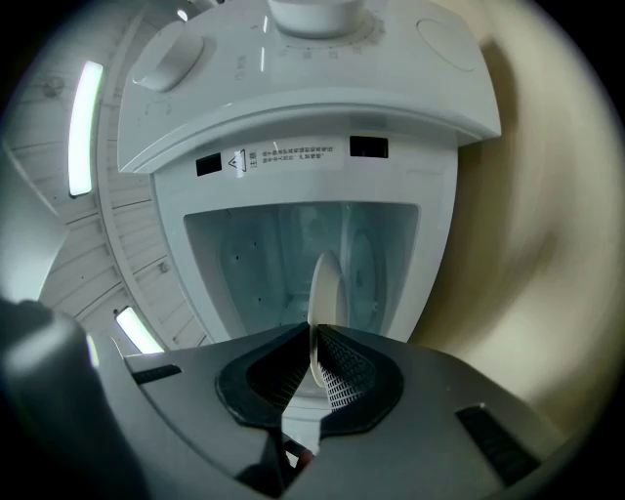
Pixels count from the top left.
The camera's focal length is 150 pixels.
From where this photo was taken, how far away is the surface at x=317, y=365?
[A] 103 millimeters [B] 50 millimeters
[A]
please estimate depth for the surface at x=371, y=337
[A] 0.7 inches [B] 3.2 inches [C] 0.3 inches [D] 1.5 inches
[B]
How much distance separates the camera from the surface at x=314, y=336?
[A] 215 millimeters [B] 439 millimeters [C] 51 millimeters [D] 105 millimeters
[D]
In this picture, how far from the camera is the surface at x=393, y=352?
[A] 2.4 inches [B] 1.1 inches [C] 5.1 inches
[A]
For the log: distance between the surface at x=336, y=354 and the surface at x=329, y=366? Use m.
0.020 meters
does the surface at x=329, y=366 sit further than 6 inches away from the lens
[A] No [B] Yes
[A]
